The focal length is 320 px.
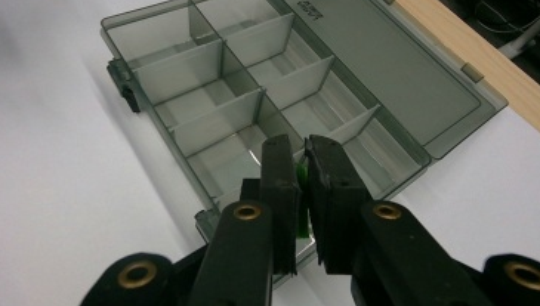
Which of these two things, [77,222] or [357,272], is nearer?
[357,272]

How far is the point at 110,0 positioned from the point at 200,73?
0.122m

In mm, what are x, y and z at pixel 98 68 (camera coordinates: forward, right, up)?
(238, -129, 63)

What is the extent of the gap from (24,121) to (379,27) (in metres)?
0.302

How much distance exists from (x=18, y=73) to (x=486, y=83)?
37.8 cm

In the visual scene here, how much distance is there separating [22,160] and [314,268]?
19.2cm

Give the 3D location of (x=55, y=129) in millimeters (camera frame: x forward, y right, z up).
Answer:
(211, -142, 16)

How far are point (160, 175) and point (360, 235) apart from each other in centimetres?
16.5

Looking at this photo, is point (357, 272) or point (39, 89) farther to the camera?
point (39, 89)

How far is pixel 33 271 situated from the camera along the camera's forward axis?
173mm

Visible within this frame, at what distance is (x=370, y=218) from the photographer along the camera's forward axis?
6.8cm

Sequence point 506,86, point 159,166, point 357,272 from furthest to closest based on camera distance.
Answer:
1. point 506,86
2. point 159,166
3. point 357,272

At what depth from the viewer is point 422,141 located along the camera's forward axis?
24.2 centimetres

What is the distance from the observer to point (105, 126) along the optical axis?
0.714ft

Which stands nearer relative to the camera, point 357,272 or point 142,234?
point 357,272

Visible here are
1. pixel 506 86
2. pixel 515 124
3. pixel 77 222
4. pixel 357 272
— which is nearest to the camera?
pixel 357 272

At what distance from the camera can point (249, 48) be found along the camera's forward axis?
0.795 ft

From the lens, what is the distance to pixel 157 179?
20.7cm

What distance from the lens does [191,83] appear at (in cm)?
23.5

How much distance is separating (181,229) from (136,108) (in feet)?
0.291

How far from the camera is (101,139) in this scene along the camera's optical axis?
0.213 m

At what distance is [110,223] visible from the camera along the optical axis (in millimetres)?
190

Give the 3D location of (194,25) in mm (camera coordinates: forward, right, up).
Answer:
(244, -58, 98)
